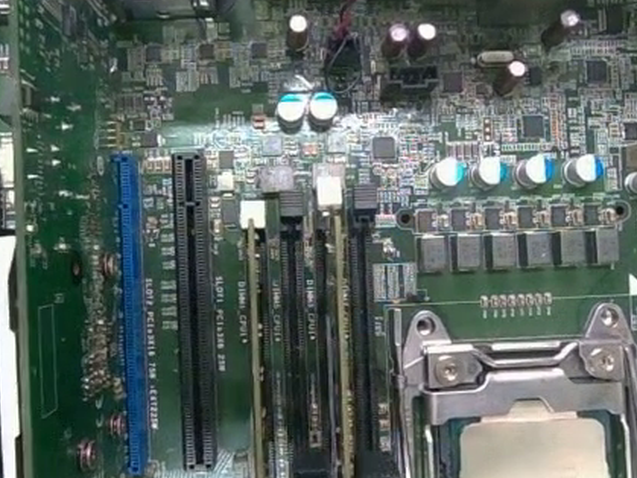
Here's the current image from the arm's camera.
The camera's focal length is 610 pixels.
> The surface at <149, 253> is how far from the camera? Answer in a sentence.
From where the picture was taken, the surface at <149, 253> is about 17.7 cm away.
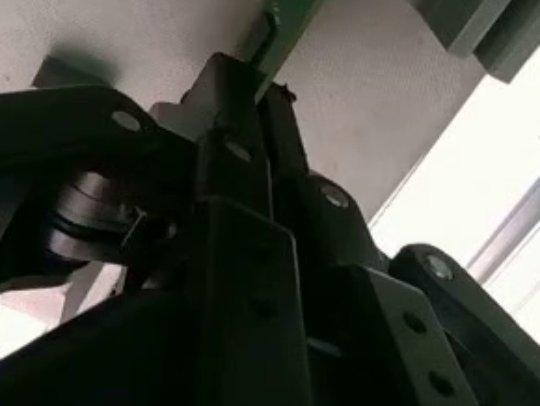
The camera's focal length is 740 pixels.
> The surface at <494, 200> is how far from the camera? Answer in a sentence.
From where the picture was taken, the surface at <494, 200> is about 19.8 cm away.
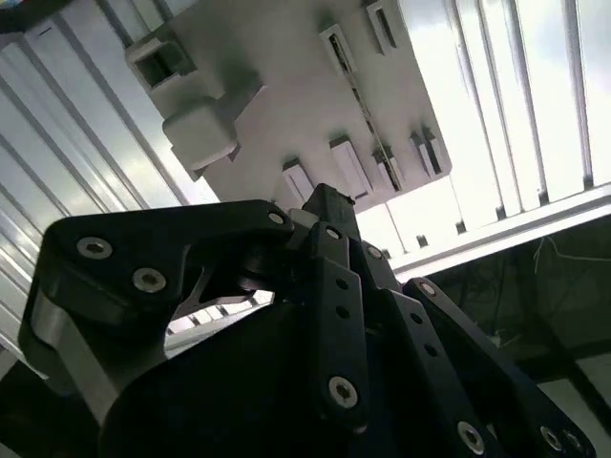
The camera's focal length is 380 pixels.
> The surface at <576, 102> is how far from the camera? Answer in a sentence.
From where the picture was taken, the surface at <576, 102> is about 31.4 cm away.
